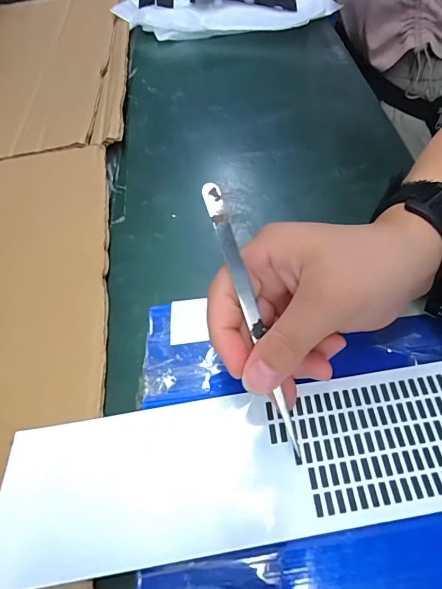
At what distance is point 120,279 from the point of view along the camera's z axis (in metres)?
0.275

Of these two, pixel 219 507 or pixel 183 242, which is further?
pixel 183 242

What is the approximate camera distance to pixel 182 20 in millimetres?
464

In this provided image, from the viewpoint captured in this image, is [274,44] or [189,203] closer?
[189,203]

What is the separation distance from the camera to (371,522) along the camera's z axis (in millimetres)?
176

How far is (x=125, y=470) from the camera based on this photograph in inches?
8.10

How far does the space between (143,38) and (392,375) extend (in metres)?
0.507

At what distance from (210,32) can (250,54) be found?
0.059 metres

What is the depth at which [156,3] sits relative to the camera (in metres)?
0.484

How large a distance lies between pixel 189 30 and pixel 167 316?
411 mm

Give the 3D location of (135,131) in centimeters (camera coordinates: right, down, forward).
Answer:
(-8.1, -15.9, 36.6)

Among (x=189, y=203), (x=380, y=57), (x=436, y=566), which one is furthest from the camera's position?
(x=380, y=57)

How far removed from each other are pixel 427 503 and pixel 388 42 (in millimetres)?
576

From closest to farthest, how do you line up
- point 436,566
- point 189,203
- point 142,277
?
point 436,566
point 142,277
point 189,203

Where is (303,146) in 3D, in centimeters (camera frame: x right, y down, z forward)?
(7.6, -13.7, 33.3)

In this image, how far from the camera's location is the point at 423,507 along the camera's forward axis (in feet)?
0.578

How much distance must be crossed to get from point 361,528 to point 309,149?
28.3cm

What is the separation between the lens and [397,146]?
31.1 cm

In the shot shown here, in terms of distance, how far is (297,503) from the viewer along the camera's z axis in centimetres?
18.6

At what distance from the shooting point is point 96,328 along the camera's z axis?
0.816 feet

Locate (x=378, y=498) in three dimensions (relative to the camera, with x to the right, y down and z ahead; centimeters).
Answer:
(7.3, 9.2, 18.1)

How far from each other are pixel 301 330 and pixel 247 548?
0.318 feet

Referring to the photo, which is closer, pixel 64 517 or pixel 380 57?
pixel 64 517
